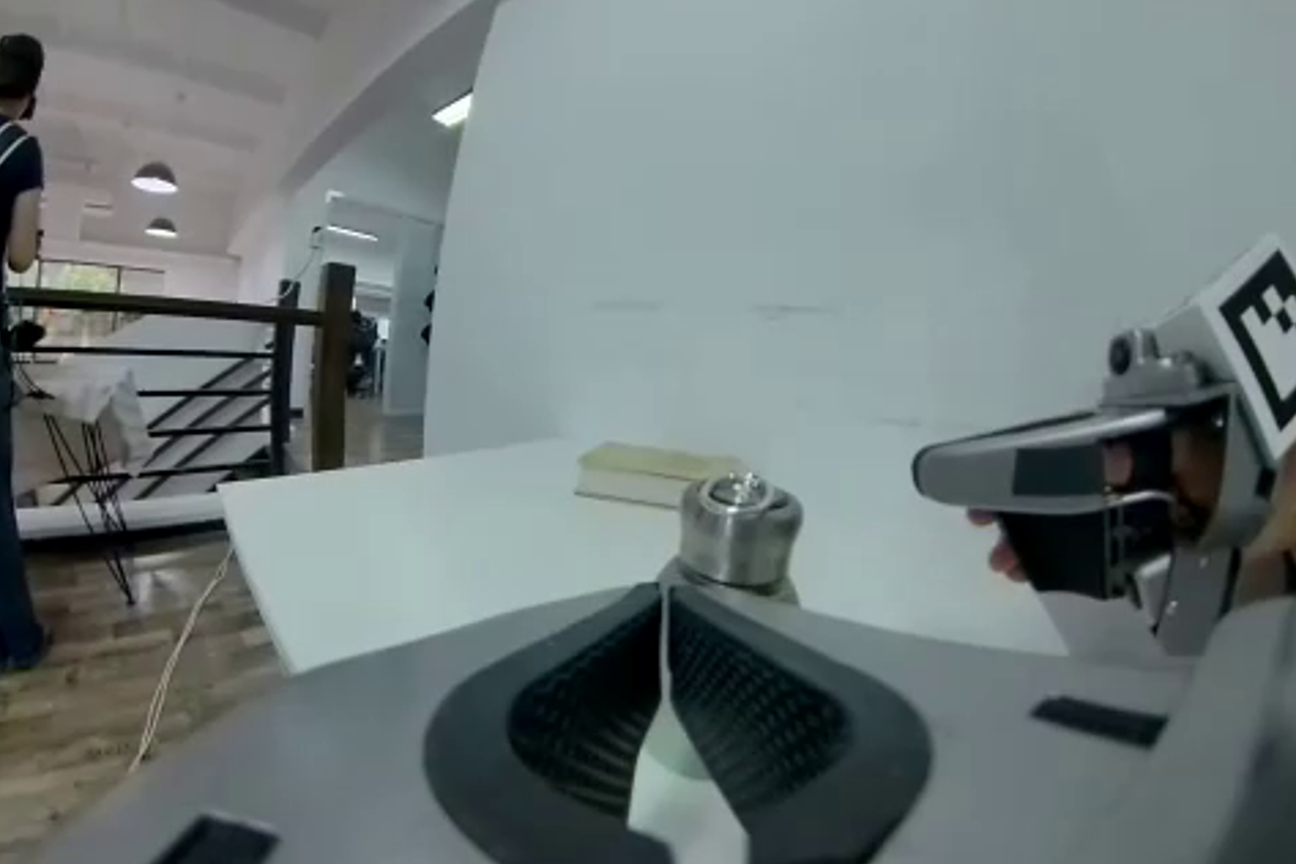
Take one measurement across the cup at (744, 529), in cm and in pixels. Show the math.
Actual size ≈ 4.7 cm
Endpoints: (683, 516), (795, 541)
Apparent size = √((795 - 683)² + (541 - 516)²) = 115 px
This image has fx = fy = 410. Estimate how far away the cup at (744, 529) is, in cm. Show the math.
Depth = focal length · actual size / apparent size = 410 · 4.7 / 115 = 16.8 cm
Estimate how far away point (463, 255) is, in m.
1.06
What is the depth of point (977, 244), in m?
0.50
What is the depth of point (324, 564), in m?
0.27
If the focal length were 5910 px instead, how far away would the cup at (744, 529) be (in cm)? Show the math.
Depth = focal length · actual size / apparent size = 5910 · 4.7 / 115 = 241.5 cm
